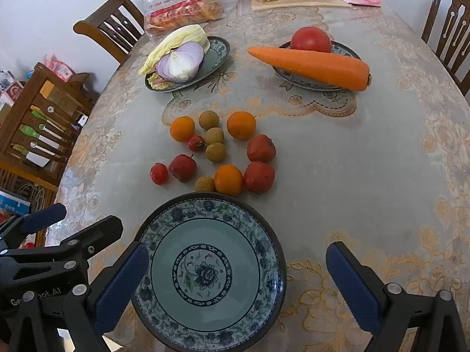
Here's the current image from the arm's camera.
- width (the red fruit at 182,167): 3.1 centimeters
- camera range to the blue-patterned plate at 209,294: 19.7 centimeters
- dist the red fruit at 182,167 to the carrot at 347,72: 23.0 centimeters
